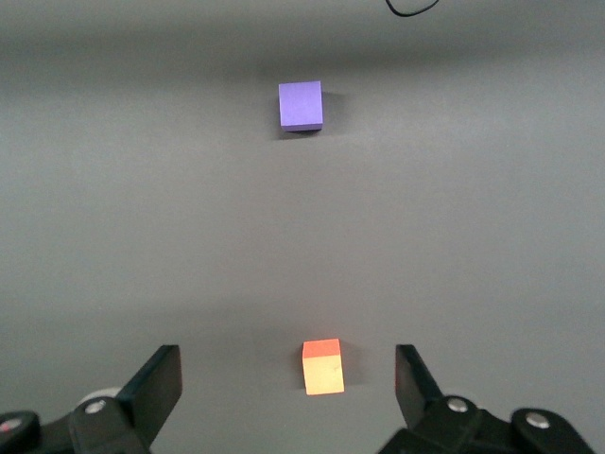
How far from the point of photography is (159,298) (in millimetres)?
628

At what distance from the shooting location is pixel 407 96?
575 mm

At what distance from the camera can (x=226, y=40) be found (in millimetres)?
574

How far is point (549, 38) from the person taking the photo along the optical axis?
55.7 cm

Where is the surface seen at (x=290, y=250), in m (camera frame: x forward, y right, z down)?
(0.610, -0.024, 0.036)

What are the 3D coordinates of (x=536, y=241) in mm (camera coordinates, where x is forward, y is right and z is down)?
(594, 379, 22)

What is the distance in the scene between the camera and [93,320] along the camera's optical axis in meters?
0.637

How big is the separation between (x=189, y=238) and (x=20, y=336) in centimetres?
36.0

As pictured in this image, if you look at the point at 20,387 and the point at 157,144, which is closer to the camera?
the point at 157,144

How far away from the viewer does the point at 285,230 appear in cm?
60.7

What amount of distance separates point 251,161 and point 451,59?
0.352 metres

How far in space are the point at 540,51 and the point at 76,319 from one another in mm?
884

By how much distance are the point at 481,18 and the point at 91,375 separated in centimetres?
88.3

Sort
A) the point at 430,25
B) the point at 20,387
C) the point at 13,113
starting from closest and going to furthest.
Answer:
the point at 430,25 < the point at 13,113 < the point at 20,387

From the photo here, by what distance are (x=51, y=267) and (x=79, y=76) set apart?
326 millimetres

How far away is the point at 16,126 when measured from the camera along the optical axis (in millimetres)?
602

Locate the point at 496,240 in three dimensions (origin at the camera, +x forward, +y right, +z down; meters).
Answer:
(0.597, 0.314, 0.020)

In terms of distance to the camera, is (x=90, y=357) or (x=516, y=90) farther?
(x=90, y=357)

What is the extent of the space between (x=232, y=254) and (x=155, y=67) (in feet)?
1.070

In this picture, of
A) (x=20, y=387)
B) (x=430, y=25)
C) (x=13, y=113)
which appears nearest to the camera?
(x=430, y=25)

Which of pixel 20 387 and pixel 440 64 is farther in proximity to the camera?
pixel 20 387

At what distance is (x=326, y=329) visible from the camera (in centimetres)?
62.5

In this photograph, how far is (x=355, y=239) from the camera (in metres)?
0.605
